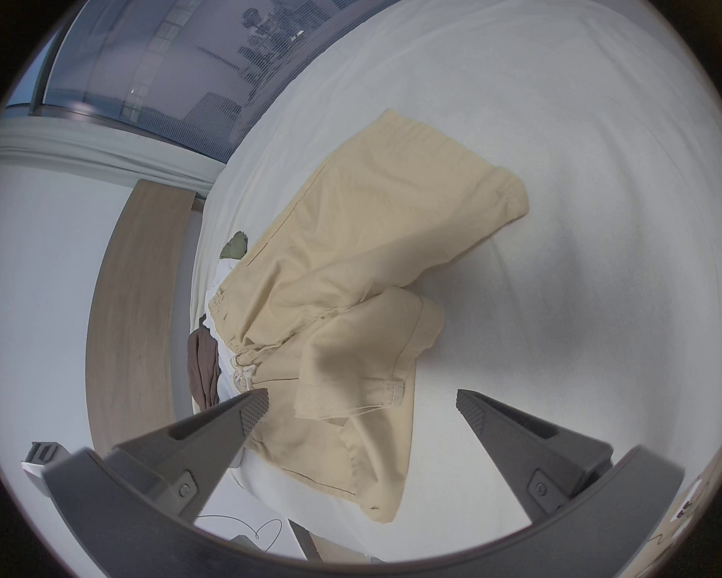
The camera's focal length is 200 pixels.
Operator: What's the depth to the surface at (x=211, y=203)? A rough figure will do. Reply in plain English.
Robot: From the viewpoint of this photo, the surface at (x=211, y=203) is 781 mm away.
Operator: Estimate the camera's range to the surface at (x=221, y=368). A rough figure will do. Reply in plain English.
Robot: Looking through the camera, the surface at (x=221, y=368) is about 377 mm away.
Operator: How far is the surface at (x=363, y=123) from where the picture was taken? A rough figure will do. Reply in plain English.
Robot: The surface at (x=363, y=123) lies at roughly 245 mm from the camera.
Operator: Measure the straight-line distance from the surface at (x=221, y=368) to the surface at (x=485, y=391). A rough figure will do. Reply in plain English.
Robot: The straight-line distance between the surface at (x=221, y=368) and the surface at (x=485, y=391) is 491 mm.
Operator: The surface at (x=398, y=214) is how far from the camera? A rough figure will do. Reply in plain English.
Robot: Judging by eye, the surface at (x=398, y=214) is 188 mm from the camera.
